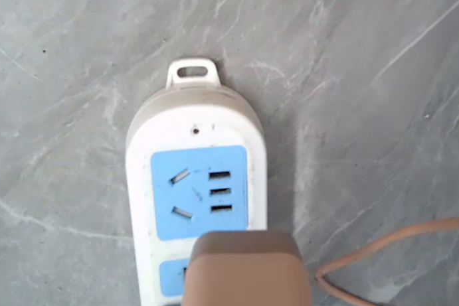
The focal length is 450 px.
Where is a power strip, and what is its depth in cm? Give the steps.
Location: (193, 144)
Opposite edges: (130, 202), (266, 187)
Span in pixels = sqrt((266 - 130)^2 + (202 - 187)^2) = 137 px
True span ≈ 5.0 cm
Depth = focal length * true span / span in pixels = 450 * 5.0 / 137 = 16.4 cm
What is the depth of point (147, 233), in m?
0.166
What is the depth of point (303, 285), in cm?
9.2
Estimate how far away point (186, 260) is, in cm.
17.2
